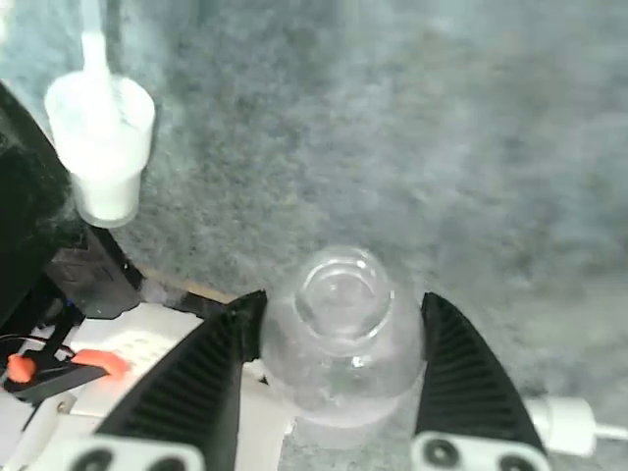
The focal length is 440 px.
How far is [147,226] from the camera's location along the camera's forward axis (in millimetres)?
160

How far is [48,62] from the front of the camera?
11.4cm

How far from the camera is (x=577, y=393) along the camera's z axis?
7.25 inches

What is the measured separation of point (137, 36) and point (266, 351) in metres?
0.087

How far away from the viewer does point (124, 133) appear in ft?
0.358

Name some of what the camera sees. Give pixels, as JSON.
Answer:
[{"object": "uncapped clear plastic bottle", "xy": [343, 339]}]

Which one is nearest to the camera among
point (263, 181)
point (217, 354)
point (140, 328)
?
point (217, 354)

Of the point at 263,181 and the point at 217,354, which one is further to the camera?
the point at 263,181

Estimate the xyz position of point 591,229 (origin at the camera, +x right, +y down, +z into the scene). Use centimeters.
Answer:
(7.6, -0.2, 12.7)

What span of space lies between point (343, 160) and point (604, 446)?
0.639 ft

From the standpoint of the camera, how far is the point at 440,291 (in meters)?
0.156

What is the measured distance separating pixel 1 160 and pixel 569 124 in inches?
5.92

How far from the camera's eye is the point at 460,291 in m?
0.154

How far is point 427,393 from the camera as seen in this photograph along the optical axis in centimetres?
9.4

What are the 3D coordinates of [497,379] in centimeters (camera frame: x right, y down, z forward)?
(3.7, 3.0, 9.5)

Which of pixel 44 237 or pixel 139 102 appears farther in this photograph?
pixel 44 237

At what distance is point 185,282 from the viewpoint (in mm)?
181

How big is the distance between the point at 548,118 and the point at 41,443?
22.2 centimetres
